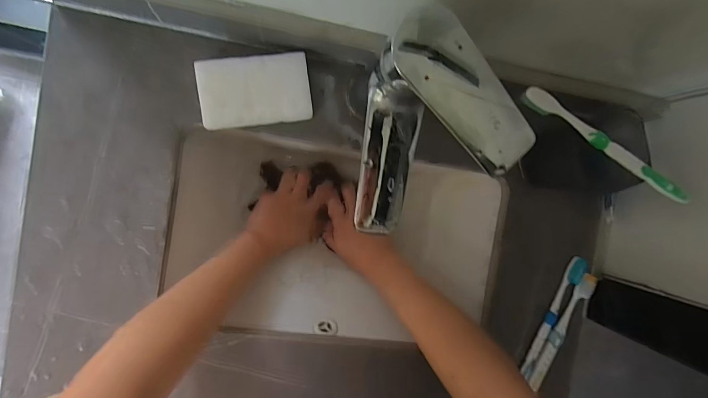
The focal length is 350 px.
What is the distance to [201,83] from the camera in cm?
32.3

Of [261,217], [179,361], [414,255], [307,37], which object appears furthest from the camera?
[414,255]

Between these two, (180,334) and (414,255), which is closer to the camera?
(180,334)

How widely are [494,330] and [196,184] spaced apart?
0.378 meters

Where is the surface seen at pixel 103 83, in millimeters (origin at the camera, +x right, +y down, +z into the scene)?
(-232, -107, 327)

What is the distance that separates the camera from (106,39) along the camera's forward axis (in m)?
0.325

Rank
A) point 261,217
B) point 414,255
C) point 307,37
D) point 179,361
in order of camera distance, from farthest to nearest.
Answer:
1. point 414,255
2. point 261,217
3. point 307,37
4. point 179,361

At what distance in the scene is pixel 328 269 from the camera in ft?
1.521

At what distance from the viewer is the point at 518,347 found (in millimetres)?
406

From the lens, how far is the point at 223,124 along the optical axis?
332mm

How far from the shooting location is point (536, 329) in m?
0.410

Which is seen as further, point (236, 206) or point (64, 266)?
point (236, 206)

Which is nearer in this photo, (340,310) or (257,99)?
(257,99)

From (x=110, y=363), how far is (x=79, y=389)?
0.066 feet

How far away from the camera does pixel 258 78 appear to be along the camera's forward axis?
33.3 centimetres

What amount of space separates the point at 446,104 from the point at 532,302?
316 mm

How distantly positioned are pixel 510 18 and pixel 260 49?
23.0cm

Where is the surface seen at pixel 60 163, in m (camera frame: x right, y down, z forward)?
(-0.269, -0.032, 0.324)

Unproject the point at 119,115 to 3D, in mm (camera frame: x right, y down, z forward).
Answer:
(-222, -79, 334)

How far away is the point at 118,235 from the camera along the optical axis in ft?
1.131

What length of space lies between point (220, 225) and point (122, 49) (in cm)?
21.0

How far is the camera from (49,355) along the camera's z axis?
33.7 centimetres

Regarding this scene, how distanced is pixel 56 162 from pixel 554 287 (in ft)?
1.745
